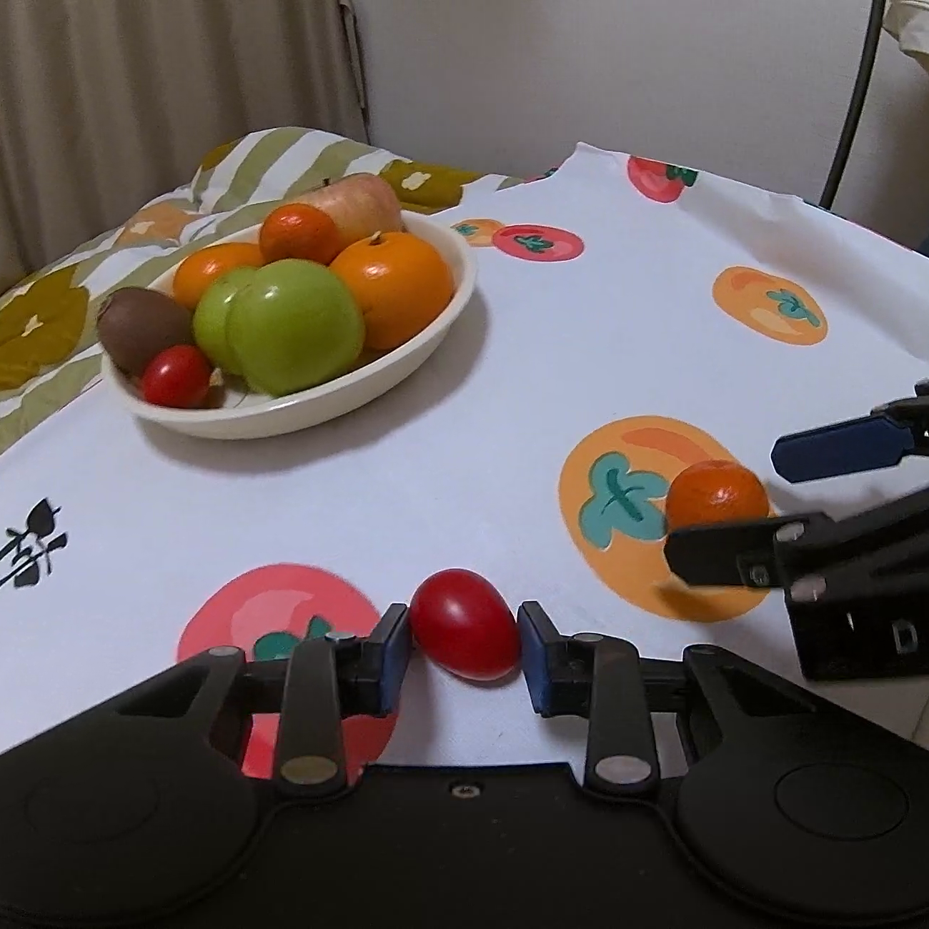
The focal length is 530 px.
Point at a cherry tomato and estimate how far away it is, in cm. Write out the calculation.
Position in the image: (463, 624)
Edge pixels: (422, 583), (510, 670)
Span in the image = sqrt((510 - 422)**2 + (670 - 583)**2) = 124 px
True span ~ 3.5 cm
Depth = focal length * true span / span in the image = 530 * 3.5 / 124 = 15.0 cm
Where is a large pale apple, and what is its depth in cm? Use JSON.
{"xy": [364, 204], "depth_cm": 24.5}
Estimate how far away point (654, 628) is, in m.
0.165
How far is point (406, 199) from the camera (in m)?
0.789
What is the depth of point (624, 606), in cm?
17.1
